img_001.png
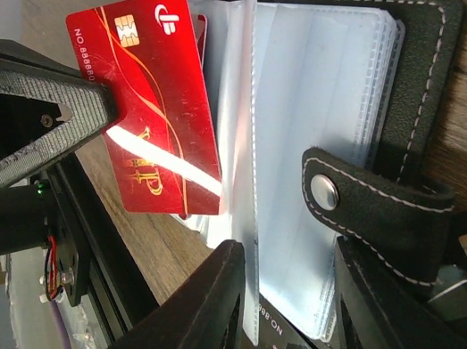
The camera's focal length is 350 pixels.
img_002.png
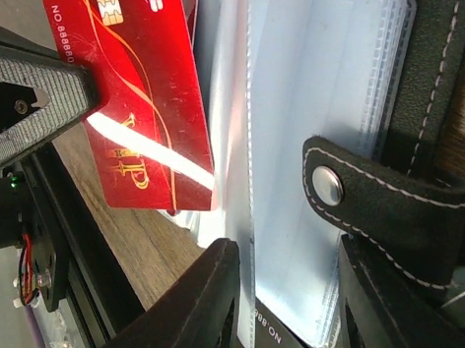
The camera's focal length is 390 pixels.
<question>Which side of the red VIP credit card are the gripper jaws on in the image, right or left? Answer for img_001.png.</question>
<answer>Right</answer>
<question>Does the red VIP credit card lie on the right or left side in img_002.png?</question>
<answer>Left</answer>
